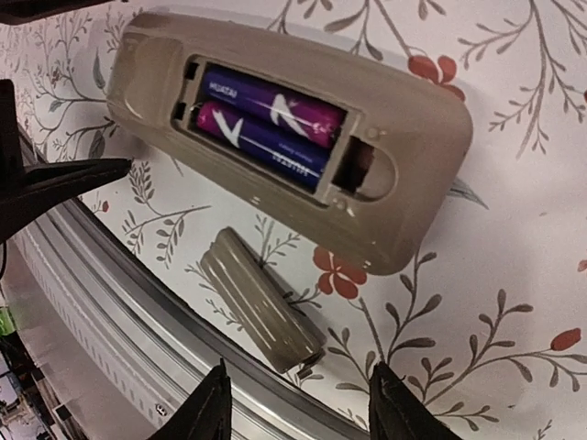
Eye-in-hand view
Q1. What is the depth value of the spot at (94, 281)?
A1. 18.3 centimetres

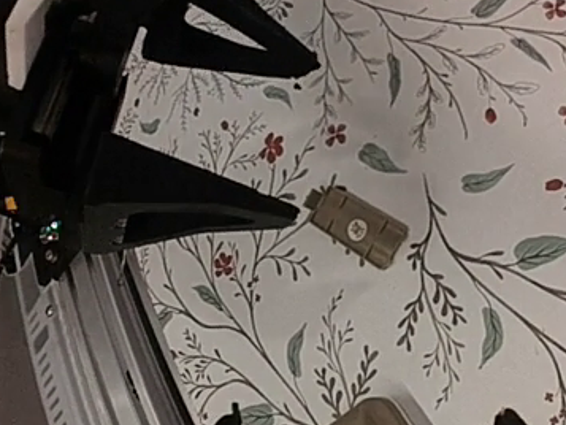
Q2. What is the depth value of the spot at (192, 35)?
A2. 22.2 centimetres

